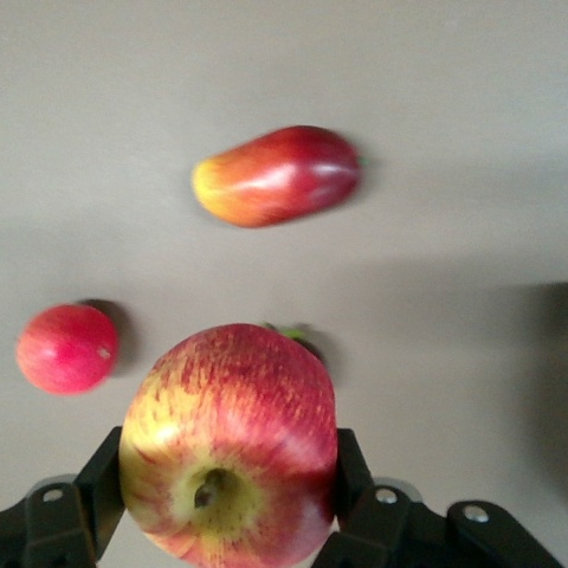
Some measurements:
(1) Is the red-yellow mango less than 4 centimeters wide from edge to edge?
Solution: No.
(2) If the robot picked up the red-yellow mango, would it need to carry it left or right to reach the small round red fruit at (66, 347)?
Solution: Left.
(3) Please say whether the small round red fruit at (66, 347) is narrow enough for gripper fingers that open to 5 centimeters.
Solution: No.
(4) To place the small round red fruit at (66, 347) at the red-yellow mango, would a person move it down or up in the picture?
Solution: Up.
